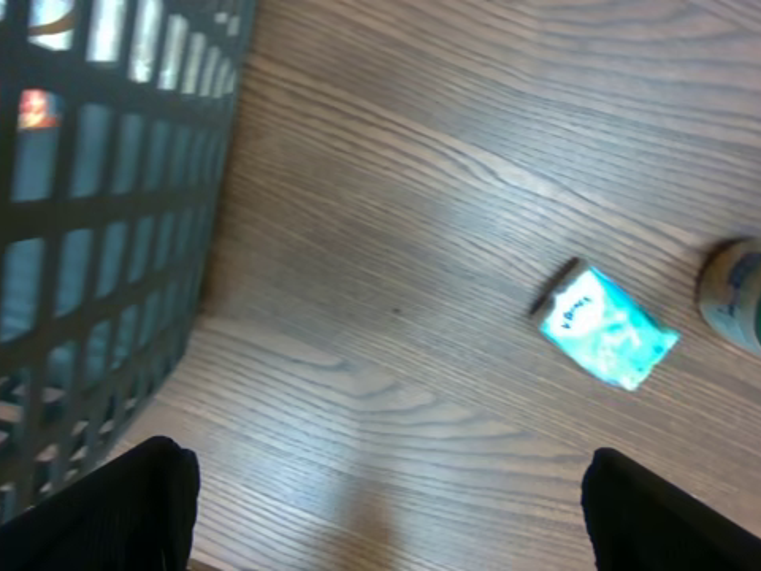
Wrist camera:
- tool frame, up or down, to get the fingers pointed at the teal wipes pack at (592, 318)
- It's down in the gripper's frame.
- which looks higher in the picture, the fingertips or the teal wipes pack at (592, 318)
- In the picture, the teal wipes pack at (592, 318) appears higher than the fingertips.
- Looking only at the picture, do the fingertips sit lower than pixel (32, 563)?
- No.
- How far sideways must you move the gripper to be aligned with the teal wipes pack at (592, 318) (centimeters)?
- About 12.5 centimeters right.
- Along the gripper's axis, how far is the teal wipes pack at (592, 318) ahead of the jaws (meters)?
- That'd be 0.203 meters.
